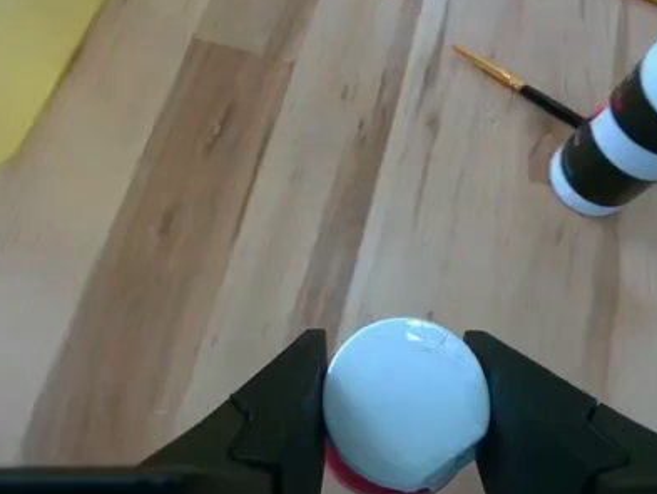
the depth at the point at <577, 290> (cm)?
The point at <577, 290> is at a depth of 19.9 centimetres.

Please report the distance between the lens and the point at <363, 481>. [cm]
The camera sees the point at <363, 481> at a depth of 8.4 centimetres.

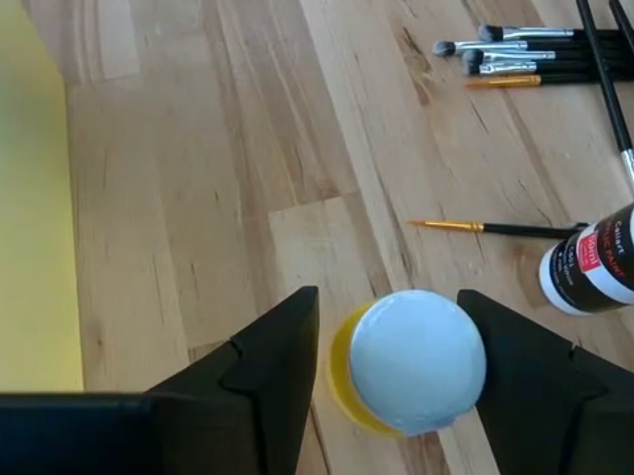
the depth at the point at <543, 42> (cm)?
The point at <543, 42> is at a depth of 22.3 centimetres.

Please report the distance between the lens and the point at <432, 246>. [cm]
The camera sees the point at <432, 246> at a depth of 19.1 centimetres.

